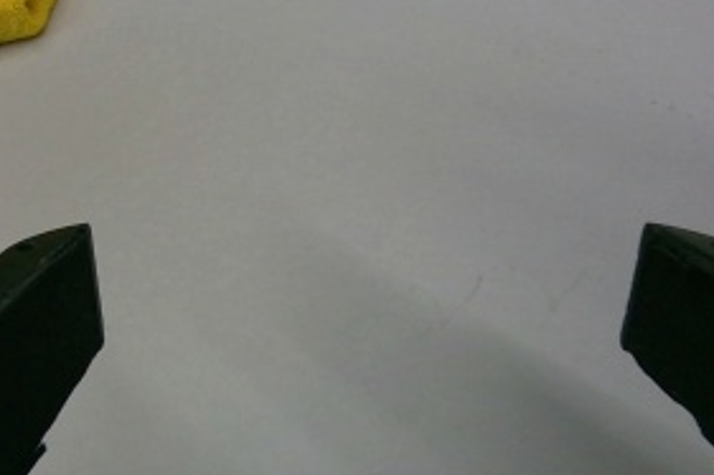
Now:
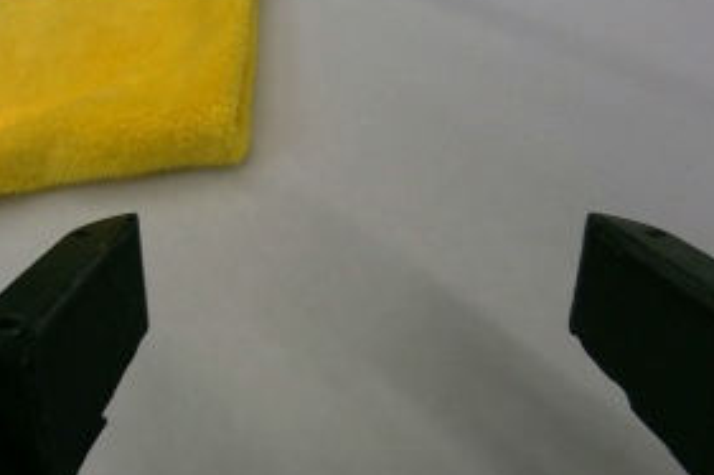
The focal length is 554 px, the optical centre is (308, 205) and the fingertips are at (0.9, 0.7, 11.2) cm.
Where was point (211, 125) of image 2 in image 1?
[7, 4]
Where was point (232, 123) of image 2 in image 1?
[24, 4]
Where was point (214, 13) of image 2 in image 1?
out of view
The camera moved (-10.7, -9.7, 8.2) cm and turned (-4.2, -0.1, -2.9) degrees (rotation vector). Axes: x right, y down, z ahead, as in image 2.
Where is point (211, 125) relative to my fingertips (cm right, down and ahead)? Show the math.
Match in image 1: (7, 4)
Lens distortion: small
Without the rotation = (7, 4) rotated by (4.2, 0.1, 2.9) degrees = (11, -59)
Shift in x = 11 - 211 = -200 px
Pixels from centre = 11 - 308 = -297 px
Depth = (focal length * move right - pixels from centre * move ahead) / shift = (554 * (-10.7) - (-297) * 8.2) / (-200) = (-5927.8 - (-2435.4)) / (-200) = -3492.4 / (-200) = 17.5 cm
Right of the camera = (x - centre x) * depth / focal length = (211 - 308) * 17.5 / 554 = -3.1 cm
Down from the camera = (y - centre y) * depth / focal length = (125 - 205) * 17.5 / 554 = -2.5 cm
From the fingertips = (right, down, depth) - fingertips = (-3.1, -2.5, 17.5) - (0.9, 0.7, 11.2) = (-4.0, -3.2, 6.3) cm
If I closed now, would that point be between the fingertips? no
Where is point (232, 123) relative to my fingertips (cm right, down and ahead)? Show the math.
Match in image 1: (24, 4)
Lens distortion: small
Without the rotation = (24, 4) rotated by (4.2, 0.1, 2.9) degrees = (28, -58)
Shift in x = 28 - 232 = -204 px
Pixels from centre = 28 - 308 = -280 px
Depth = (focal length * move right - pixels from centre * move ahead) / shift = (554 * (-10.7) - (-280) * 8.2) / (-204) = (-5927.8 - (-2296)) / (-204) = -3631.8 / (-204) = 17.8 cm
Right of the camera = (x - centre x) * depth / focal length = (232 - 308) * 17.8 / 554 = -2.4 cm
Down from the camera = (y - centre y) * depth / focal length = (123 - 205) * 17.8 / 554 = -2.6 cm
From the fingertips = (right, down, depth) - fingertips = (-2.4, -2.6, 17.8) - (0.9, 0.7, 11.2) = (-3.3, -3.3, 6.6) cm
If I closed now, would that point be between the fingertips? no
